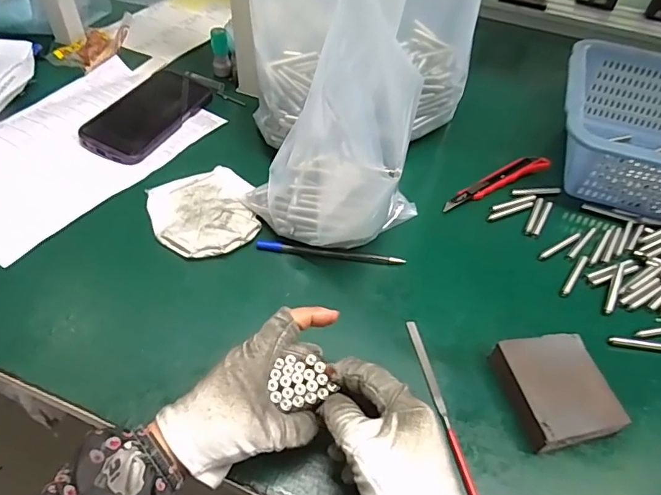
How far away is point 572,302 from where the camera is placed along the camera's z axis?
448mm

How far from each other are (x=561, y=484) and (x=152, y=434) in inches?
11.11

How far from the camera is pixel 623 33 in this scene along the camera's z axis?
85.4cm

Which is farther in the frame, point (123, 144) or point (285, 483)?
point (123, 144)

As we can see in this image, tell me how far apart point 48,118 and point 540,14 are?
31.86 inches

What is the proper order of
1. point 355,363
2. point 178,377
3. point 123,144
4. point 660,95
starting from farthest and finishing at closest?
point 660,95
point 123,144
point 178,377
point 355,363

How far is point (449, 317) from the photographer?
1.412 feet

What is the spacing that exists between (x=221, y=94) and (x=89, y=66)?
183mm

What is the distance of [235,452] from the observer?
0.294 metres

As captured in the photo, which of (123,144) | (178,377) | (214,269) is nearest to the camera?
(178,377)

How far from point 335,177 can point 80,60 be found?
0.509m

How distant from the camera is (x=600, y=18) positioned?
871mm

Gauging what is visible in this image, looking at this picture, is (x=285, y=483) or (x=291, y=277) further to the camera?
(x=291, y=277)

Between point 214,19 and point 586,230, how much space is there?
65.9 centimetres

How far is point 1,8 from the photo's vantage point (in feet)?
2.249

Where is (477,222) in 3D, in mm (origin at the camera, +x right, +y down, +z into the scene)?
(156, -27, 513)

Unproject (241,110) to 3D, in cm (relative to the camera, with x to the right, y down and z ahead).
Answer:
(-11.5, -17.8, 62.5)

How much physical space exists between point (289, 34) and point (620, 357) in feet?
1.557

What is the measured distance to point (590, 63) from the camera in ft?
2.037

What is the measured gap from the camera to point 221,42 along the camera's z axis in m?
0.653

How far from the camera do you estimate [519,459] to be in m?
0.350

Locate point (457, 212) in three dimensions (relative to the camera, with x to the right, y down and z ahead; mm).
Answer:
(138, -38, 521)

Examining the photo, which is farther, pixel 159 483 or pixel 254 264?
pixel 254 264
